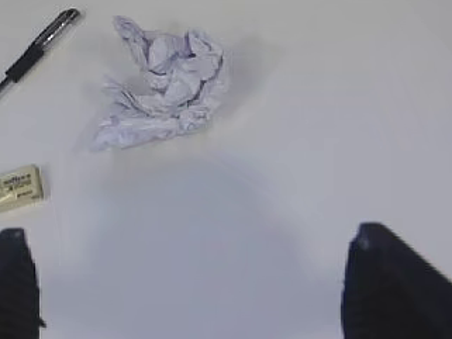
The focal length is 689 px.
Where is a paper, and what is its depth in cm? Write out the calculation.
Pixel: (169, 86)
Opposite edges: (108, 82), (219, 103)
Size in pixels = √((219 − 108)² + (103 − 82)²) = 113 px
Physical size ≈ 7.4 cm
Depth = focal length × physical size / size in pixels = 689 × 7.4 / 113 = 45.1 cm
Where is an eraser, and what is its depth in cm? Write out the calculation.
Pixel: (14, 188)
Opposite edges: (9, 171), (20, 208)
Size in pixels = √((20 − 9)² + (208 − 171)²) = 39 px
Physical size ≈ 2.4 cm
Depth = focal length × physical size / size in pixels = 689 × 2.4 / 39 = 42.4 cm
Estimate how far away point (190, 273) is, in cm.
40.2
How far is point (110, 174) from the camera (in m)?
0.439
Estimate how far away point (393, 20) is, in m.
0.454
